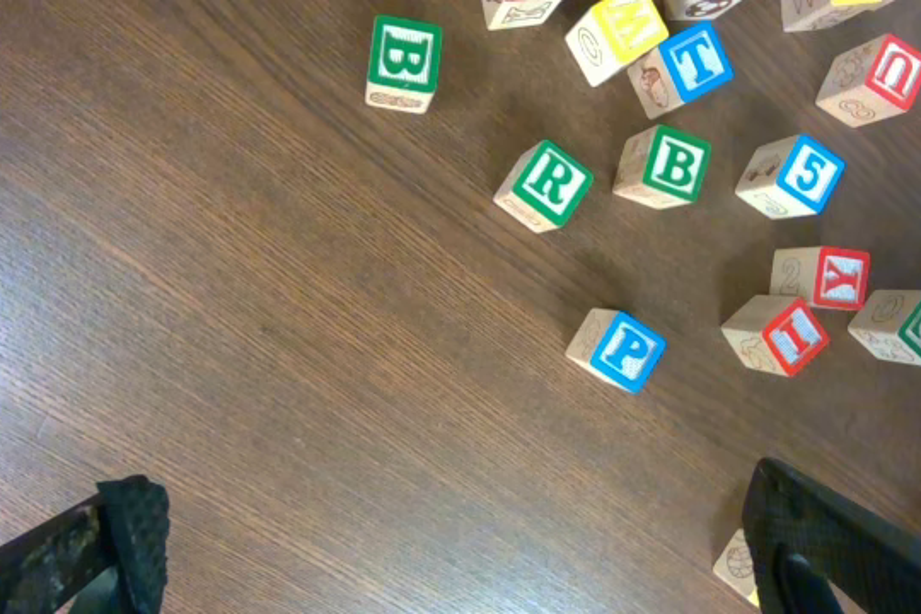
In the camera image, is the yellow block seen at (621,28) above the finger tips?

Yes.

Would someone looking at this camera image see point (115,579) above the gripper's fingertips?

No.

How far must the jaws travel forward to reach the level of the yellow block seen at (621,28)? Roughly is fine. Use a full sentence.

Along where the gripper points, the separation between its tips and the yellow block seen at (621,28) is 0.22 meters.

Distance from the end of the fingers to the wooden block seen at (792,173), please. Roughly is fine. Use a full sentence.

The wooden block seen at (792,173) lies roughly 0.27 meters from the fingertips.

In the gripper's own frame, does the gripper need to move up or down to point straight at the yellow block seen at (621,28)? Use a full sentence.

To aim directly at the yellow block seen at (621,28), the end effector must shift, in its own frame, up.

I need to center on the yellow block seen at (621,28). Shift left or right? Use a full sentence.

The side of the gripper that the yellow block seen at (621,28) is on is the right.

